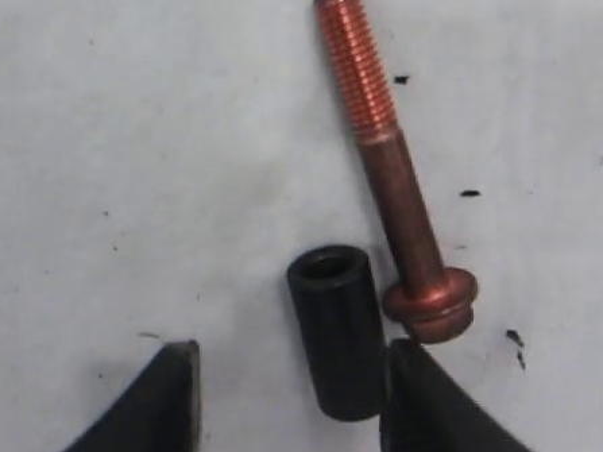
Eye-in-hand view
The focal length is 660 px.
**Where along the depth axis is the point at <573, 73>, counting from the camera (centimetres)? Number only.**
14.0

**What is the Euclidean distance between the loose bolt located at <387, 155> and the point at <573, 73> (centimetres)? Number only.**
4.4

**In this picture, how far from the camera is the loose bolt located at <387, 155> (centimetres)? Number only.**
13.3

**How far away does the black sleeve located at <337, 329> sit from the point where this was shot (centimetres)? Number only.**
14.3

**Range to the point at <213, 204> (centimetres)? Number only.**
14.4

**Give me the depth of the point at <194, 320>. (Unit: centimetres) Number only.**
15.5

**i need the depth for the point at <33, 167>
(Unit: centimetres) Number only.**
13.5

